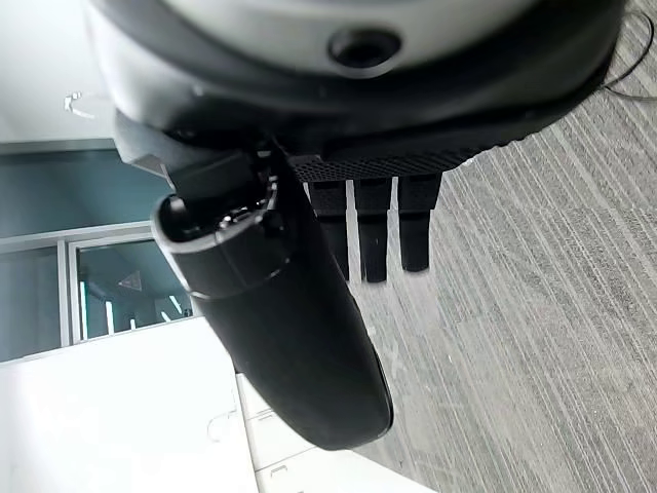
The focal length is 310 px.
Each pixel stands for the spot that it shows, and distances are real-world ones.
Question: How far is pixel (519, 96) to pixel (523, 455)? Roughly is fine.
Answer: 1.07m or so.

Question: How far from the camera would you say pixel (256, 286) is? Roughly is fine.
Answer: Pixel (256, 286) sits about 0.06m away.

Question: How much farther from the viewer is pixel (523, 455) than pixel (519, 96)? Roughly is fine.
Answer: 0.77m more distance.

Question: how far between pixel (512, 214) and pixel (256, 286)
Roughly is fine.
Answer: It's about 0.82m.

